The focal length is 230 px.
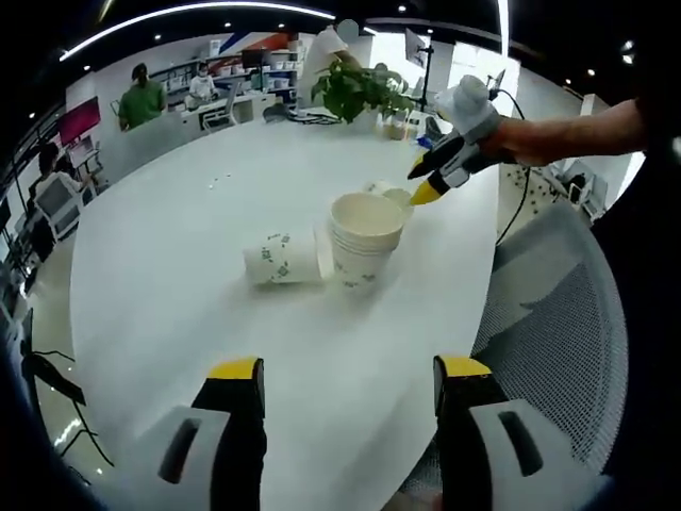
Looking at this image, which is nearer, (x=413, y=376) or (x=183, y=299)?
(x=413, y=376)

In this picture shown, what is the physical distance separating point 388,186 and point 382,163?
0.28 m

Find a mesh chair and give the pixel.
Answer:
[553,319]

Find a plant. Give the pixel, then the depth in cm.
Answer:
(356, 92), 63.0 cm

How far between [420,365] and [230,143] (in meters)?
0.88

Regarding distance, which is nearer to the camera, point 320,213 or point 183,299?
point 183,299

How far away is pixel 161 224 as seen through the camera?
13.37 inches

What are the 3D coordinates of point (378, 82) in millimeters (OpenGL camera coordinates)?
(114, 619, -623)

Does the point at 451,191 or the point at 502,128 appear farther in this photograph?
the point at 451,191

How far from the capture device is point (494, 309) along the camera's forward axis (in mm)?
360

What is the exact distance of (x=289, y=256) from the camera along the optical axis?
241mm

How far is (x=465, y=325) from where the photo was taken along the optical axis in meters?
0.25

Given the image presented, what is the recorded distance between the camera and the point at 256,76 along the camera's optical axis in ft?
9.40

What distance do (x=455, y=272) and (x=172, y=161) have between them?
3.047 ft

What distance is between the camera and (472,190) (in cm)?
53.9

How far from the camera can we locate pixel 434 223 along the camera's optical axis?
1.305ft

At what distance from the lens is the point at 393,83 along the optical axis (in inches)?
26.10

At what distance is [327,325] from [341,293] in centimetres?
4.7

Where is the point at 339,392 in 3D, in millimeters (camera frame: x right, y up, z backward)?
(-6, -131, -189)
